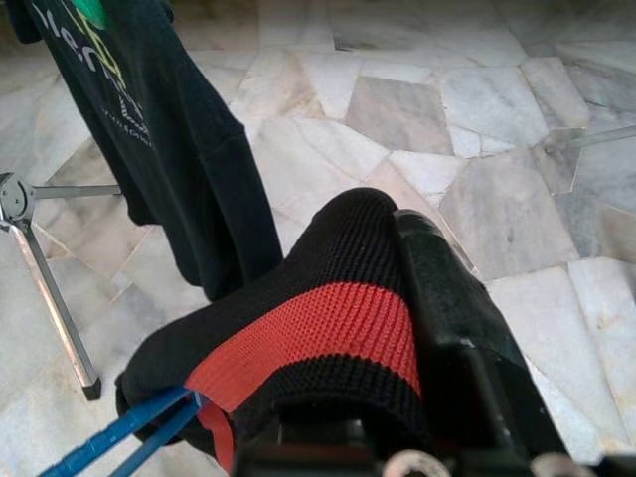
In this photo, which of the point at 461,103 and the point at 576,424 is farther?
the point at 461,103

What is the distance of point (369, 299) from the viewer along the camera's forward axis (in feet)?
0.21

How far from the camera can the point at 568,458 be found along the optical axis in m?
0.07

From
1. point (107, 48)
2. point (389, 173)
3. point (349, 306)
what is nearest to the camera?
point (349, 306)

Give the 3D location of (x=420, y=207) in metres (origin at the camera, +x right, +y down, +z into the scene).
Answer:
(0.257, -0.064, 0.986)

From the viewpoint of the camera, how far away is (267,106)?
1.15 meters

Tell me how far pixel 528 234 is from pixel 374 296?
1.02 metres

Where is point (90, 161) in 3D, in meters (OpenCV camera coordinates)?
(-0.594, -0.188, 1.042)

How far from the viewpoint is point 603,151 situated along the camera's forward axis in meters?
1.08

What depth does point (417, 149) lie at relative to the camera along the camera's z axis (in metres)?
1.08

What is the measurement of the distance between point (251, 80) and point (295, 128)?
0.777 feet

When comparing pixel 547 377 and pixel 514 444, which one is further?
pixel 547 377

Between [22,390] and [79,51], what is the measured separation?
2.362ft

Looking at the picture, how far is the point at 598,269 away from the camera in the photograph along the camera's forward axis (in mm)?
907

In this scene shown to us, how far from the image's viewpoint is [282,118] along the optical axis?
1.12 metres

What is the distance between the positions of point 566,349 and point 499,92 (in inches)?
29.90

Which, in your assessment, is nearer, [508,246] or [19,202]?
[19,202]

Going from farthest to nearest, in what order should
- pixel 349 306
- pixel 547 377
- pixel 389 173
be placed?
pixel 389 173, pixel 547 377, pixel 349 306

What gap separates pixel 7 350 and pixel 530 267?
1.14 meters

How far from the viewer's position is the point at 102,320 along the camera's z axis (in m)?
0.84

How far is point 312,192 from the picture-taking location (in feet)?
3.29

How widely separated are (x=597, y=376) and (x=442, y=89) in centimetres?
84.1

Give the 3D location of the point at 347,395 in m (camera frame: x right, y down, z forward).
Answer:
(0.006, 0.031, 0.076)
